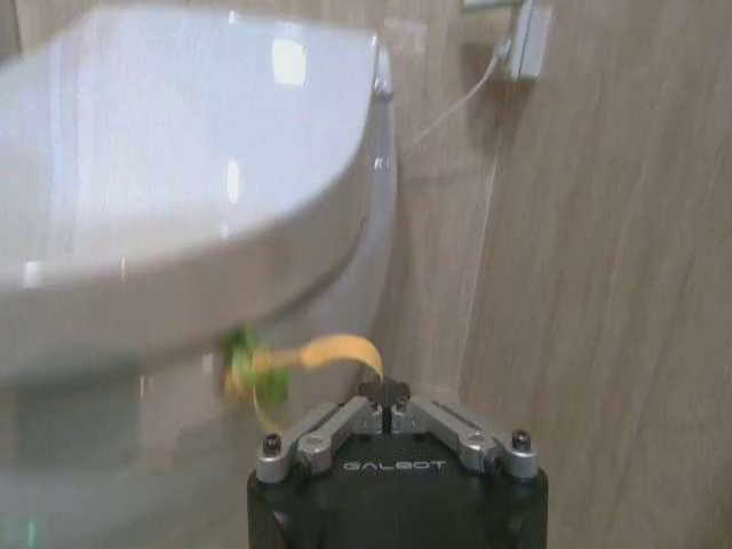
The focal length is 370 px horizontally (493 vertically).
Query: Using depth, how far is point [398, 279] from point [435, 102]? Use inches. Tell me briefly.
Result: The distance is about 11.7 inches.
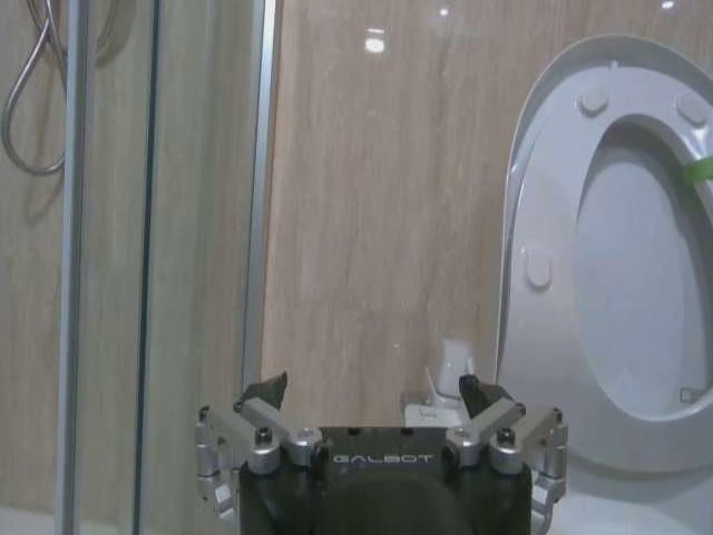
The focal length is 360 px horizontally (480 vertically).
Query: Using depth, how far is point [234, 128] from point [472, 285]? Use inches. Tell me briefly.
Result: The distance is about 21.6 inches.
